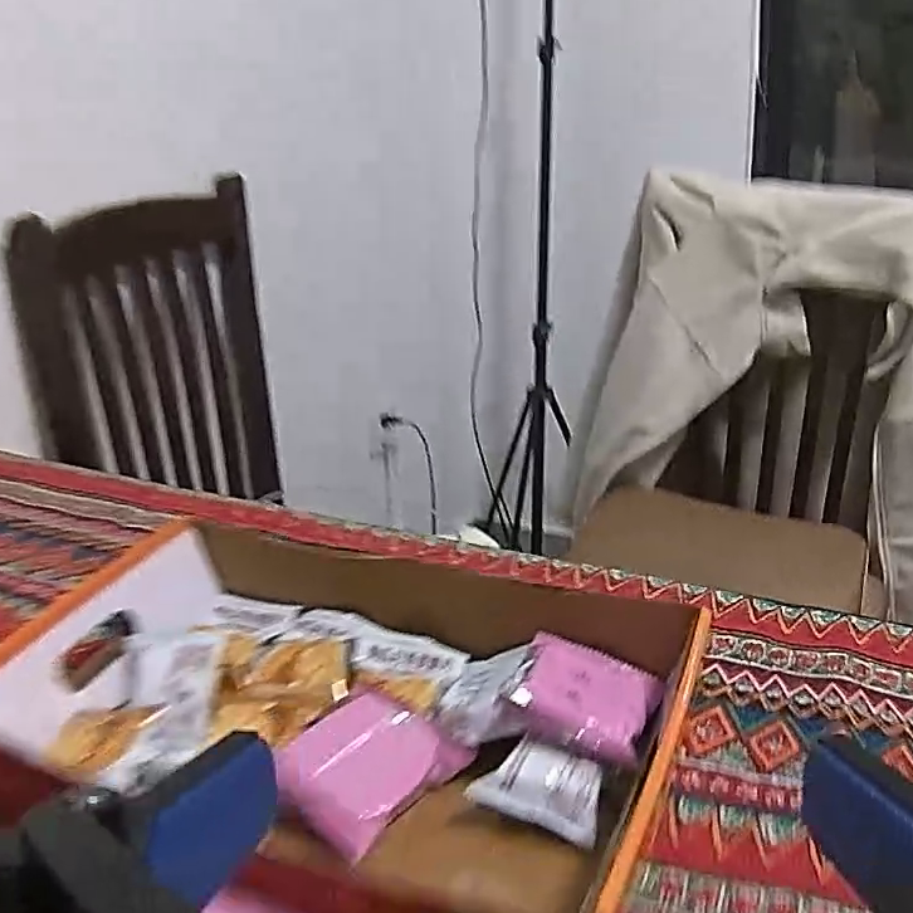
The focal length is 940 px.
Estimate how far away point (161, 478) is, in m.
1.135
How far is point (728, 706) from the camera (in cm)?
51.7
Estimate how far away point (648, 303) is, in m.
1.216
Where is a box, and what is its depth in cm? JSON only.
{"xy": [452, 858], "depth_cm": 40.7}
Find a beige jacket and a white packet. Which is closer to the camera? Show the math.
Beige jacket: pixel (717, 262), depth ~ 117.3 cm
White packet: pixel (550, 790), depth ~ 41.8 cm
Compare the depths: 41.8 < 117.3
Closer: white packet
